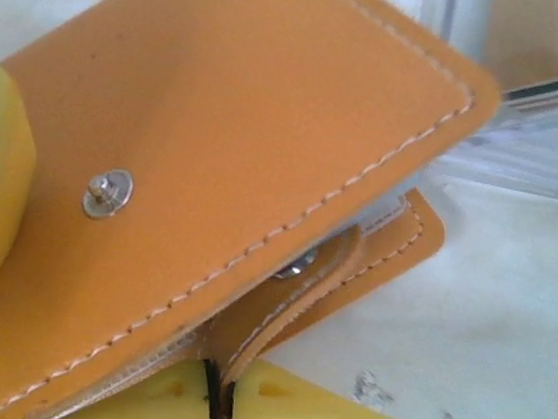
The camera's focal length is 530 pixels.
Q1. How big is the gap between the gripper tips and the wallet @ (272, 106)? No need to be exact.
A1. about 0.05 metres

